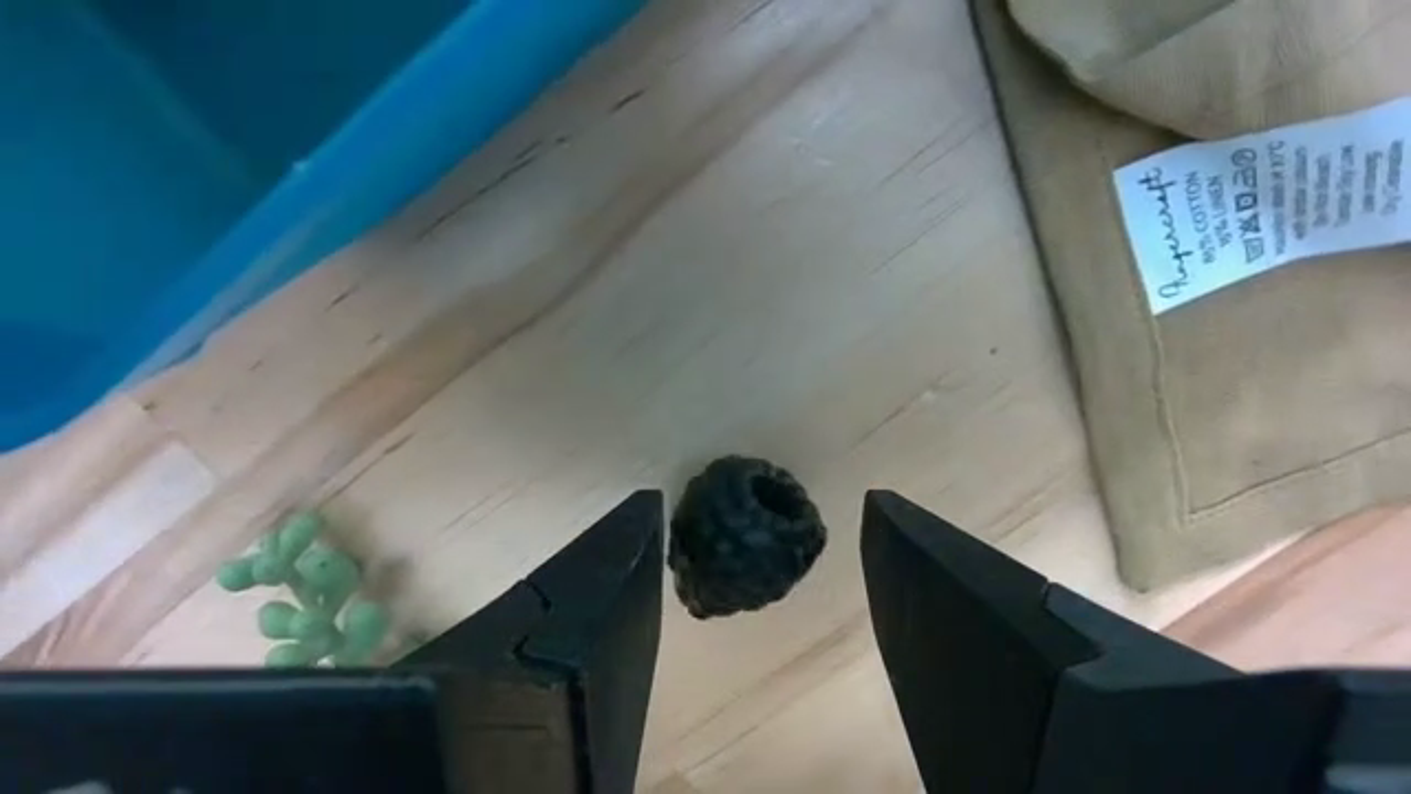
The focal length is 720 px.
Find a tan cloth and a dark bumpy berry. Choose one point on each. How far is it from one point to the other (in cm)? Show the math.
Tan cloth: at (1246, 393), depth ≈ 12.4 cm
Dark bumpy berry: at (746, 526), depth ≈ 10.8 cm
Gap across the image ≈ 9.1 cm
Depth gap = 12.4 - 10.8 = 1.6 cm
Total distance = √(gap across the image² + depth gap²) = √(9.1² + 1.6²) = 9.2 cm
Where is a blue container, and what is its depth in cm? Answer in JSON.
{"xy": [228, 129], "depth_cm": 9.7}
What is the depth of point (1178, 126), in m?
0.107
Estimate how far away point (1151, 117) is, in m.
0.106
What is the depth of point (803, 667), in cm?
13.5
